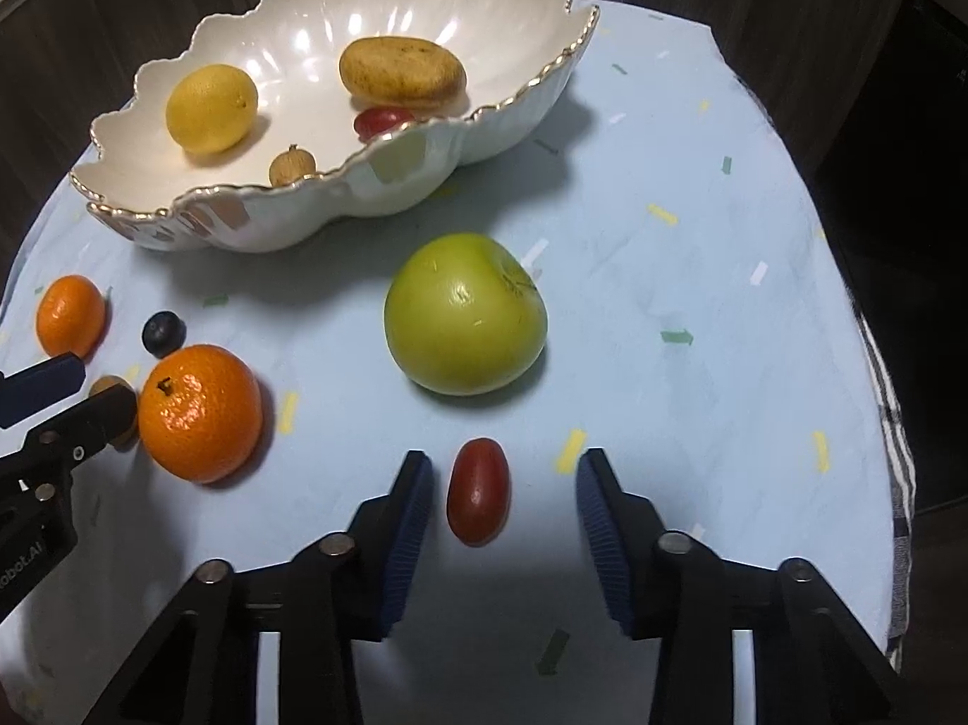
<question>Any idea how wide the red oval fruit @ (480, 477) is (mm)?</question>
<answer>17 millimetres</answer>
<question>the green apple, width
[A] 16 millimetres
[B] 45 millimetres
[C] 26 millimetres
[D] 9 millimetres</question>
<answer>[B]</answer>
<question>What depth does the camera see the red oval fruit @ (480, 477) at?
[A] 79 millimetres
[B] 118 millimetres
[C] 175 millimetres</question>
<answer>[B]</answer>
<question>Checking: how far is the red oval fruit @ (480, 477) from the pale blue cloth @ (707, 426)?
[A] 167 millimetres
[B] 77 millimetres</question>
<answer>[B]</answer>
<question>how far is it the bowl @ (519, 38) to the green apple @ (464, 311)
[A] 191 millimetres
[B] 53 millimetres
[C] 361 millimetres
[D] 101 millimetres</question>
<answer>[A]</answer>
